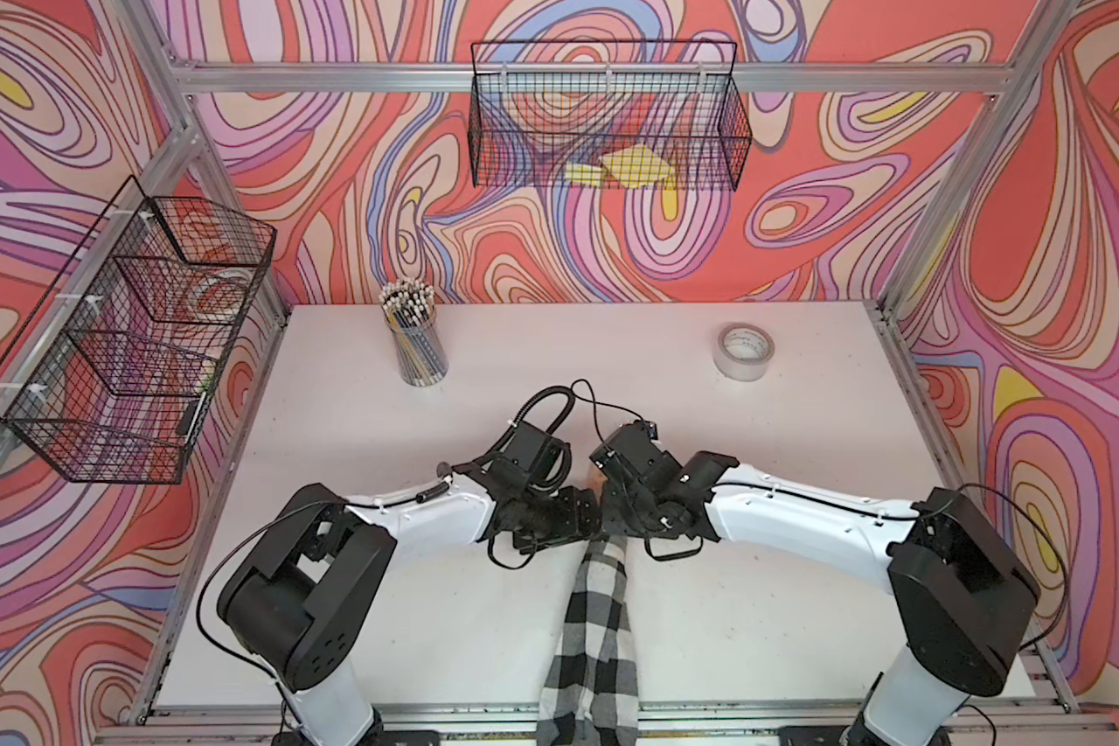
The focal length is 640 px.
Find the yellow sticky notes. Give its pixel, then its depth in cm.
(635, 165), 92.6 cm
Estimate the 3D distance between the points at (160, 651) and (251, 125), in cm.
76.8
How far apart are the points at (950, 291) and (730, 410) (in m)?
0.43
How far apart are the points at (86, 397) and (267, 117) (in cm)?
49.5
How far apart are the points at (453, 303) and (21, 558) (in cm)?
76.6
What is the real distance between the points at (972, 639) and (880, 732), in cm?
25.2
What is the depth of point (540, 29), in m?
0.89
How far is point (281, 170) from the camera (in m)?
1.04
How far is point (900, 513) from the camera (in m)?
0.50
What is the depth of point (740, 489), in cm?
60.2
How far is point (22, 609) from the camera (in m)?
0.67
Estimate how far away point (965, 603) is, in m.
0.46
